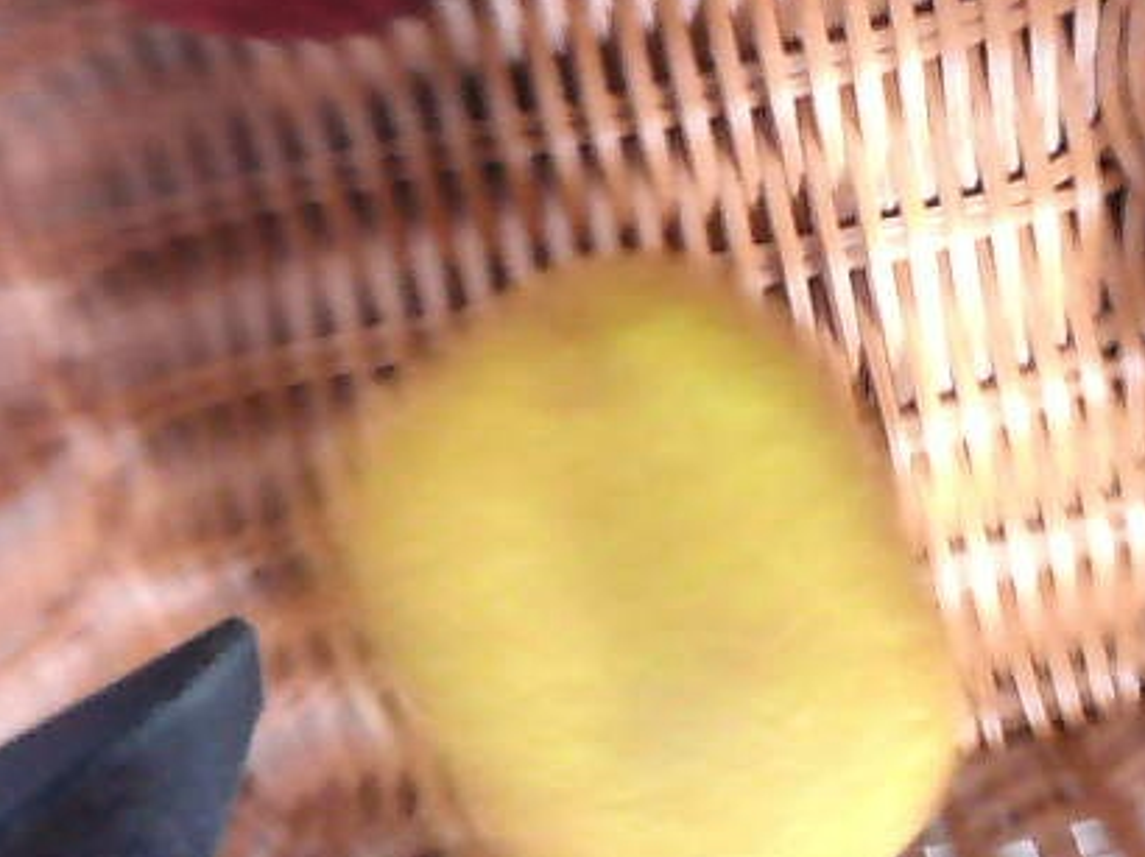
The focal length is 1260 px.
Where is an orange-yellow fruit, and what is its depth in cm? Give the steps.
Location: (654, 607)
Edge pixels: (405, 720), (896, 498)
Apparent span = √((896 − 405)² + (720 − 498)²) = 539 px
Real span ≈ 5.4 cm
Distance from the camera = focal length × real span / apparent span = 1260 × 5.4 / 539 = 12.6 cm
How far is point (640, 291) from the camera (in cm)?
12.1
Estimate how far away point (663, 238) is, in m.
0.155
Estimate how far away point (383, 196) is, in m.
0.154
